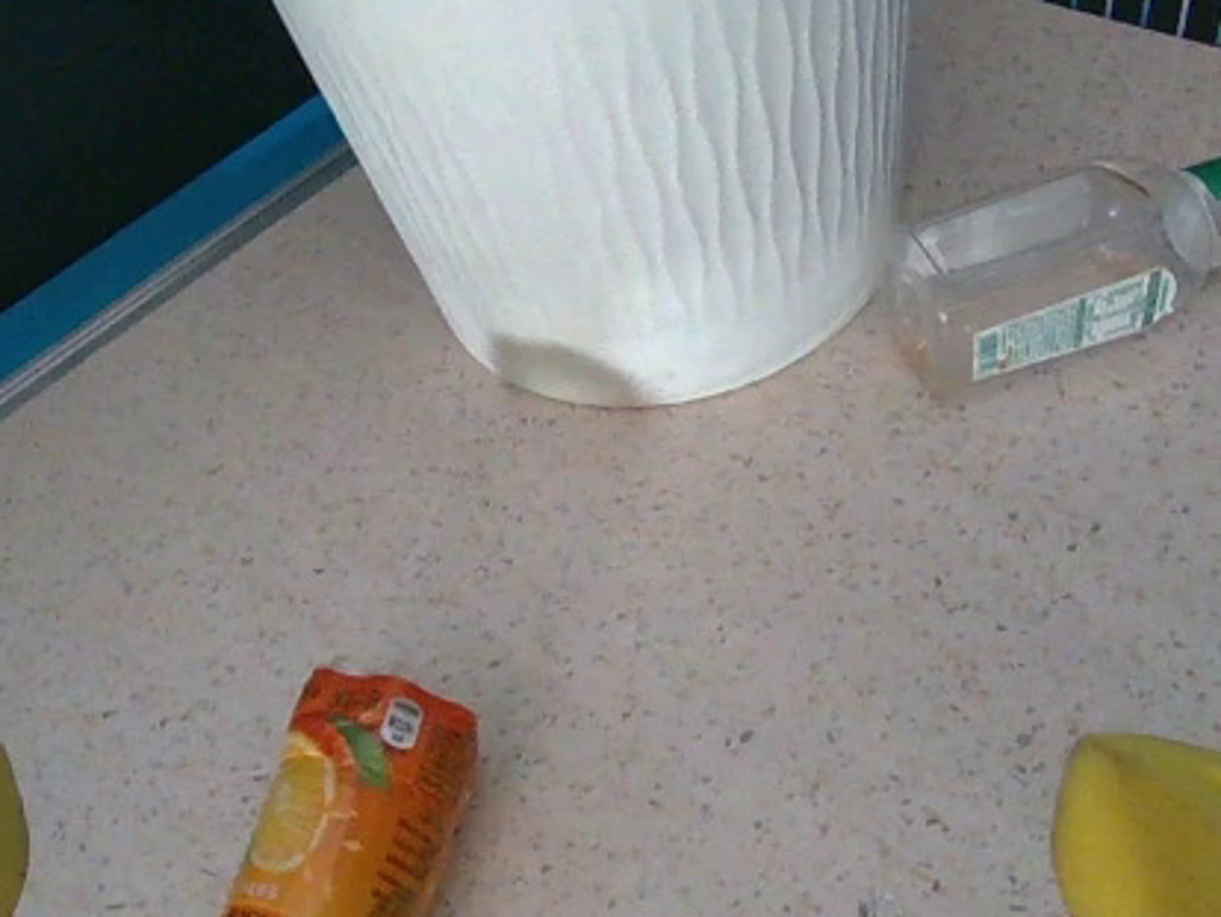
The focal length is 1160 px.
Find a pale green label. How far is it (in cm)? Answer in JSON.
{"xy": [1107, 314], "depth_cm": 42.1}
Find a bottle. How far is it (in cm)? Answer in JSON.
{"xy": [1066, 266], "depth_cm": 42.6}
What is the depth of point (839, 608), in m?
0.40
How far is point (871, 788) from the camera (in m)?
0.36
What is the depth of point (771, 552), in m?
0.42
